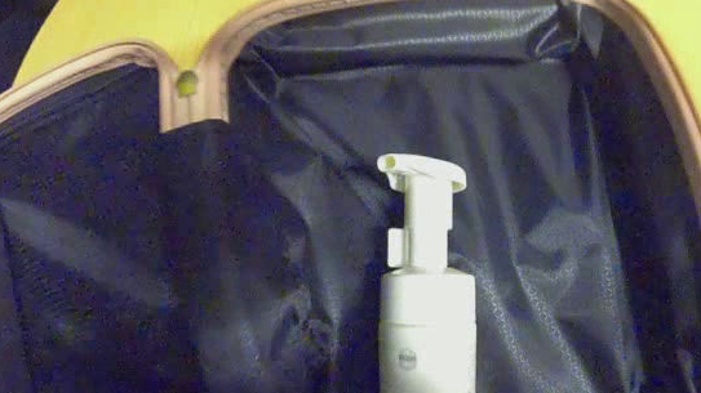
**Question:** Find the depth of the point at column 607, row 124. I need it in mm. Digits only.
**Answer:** 218

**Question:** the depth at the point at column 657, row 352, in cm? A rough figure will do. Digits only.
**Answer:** 18

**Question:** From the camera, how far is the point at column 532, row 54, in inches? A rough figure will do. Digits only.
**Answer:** 9

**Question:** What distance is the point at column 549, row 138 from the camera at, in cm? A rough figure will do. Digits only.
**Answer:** 23

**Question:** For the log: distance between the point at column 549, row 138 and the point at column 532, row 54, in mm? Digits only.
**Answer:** 62

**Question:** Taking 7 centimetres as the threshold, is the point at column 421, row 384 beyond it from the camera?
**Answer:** Yes

